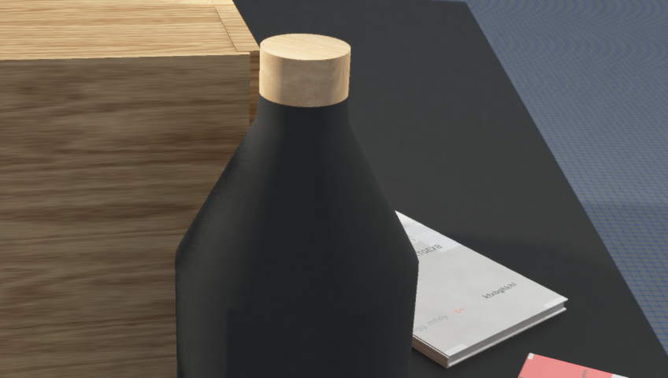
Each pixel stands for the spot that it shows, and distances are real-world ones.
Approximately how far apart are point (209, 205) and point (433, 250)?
52.9cm

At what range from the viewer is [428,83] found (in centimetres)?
131.2

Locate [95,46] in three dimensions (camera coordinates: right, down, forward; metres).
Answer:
(-0.100, -0.060, 0.434)

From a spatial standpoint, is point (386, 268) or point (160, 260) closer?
point (386, 268)

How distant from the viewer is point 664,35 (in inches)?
164.47

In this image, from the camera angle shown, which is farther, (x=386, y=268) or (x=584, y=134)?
(x=584, y=134)

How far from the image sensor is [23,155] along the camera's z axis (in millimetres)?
429

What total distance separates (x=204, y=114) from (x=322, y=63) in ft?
0.392

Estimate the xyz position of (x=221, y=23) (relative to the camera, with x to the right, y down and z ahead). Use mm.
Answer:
(-51, -76, 476)

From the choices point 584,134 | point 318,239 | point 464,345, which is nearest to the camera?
point 318,239

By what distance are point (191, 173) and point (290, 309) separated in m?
0.131

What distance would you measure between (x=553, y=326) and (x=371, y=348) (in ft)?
1.525

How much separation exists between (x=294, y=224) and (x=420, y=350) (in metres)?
0.428

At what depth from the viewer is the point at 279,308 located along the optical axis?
337mm

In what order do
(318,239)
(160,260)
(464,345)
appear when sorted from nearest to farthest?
(318,239), (160,260), (464,345)

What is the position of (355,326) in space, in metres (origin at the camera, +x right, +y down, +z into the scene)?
(0.007, 0.045, 0.343)

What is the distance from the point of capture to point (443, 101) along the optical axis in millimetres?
1248

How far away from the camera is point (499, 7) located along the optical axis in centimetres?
447.7

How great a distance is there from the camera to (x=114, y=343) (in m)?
0.475

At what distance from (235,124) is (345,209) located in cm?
11.7

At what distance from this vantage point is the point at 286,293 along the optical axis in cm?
33.7

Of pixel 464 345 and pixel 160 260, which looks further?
pixel 464 345

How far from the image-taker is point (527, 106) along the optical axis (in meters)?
3.308
